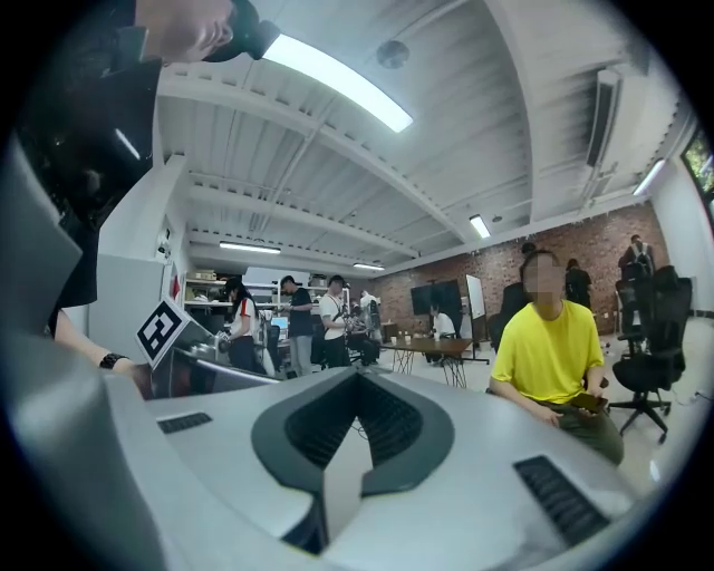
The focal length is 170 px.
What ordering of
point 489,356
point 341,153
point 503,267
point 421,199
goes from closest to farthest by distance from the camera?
point 341,153 → point 421,199 → point 489,356 → point 503,267

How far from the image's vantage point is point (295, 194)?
2221 mm

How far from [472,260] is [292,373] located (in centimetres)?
452.5

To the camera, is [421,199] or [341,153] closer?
[341,153]

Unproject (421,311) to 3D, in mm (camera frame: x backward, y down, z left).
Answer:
(-3866, 652, -1490)

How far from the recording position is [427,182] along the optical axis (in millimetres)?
2078

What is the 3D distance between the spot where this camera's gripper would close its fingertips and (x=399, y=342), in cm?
206.6

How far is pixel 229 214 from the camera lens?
2396 mm

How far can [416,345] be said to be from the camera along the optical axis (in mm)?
1828

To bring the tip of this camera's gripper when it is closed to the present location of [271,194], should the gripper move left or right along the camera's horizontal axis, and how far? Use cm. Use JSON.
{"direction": "left", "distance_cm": 127.7}

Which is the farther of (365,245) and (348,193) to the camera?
(365,245)

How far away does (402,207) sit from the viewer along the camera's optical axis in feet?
8.90

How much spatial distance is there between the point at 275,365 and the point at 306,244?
111.93 inches

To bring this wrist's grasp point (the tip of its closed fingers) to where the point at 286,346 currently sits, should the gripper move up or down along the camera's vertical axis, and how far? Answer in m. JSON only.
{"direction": "down", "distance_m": 0.988}

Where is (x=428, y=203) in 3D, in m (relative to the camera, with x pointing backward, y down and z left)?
(-2.384, -1.275, -1.100)

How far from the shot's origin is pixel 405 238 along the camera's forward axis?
152.39 inches

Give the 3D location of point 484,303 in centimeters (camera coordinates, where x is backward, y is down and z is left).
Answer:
(-341.1, 45.6, -295.8)

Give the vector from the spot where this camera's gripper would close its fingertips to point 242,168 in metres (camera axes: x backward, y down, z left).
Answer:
(-1.477, -1.478, 1.423)

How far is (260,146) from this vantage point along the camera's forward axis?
4.450ft

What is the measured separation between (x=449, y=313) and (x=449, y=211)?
6.635 feet

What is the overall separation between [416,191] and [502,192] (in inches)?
61.71

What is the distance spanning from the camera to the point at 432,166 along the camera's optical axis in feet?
5.89

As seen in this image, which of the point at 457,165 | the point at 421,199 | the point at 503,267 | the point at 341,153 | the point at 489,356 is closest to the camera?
the point at 341,153

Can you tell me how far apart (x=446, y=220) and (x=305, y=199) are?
98.87 inches

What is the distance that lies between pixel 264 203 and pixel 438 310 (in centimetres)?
383.6

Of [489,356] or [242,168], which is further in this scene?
[489,356]

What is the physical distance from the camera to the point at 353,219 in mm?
3006
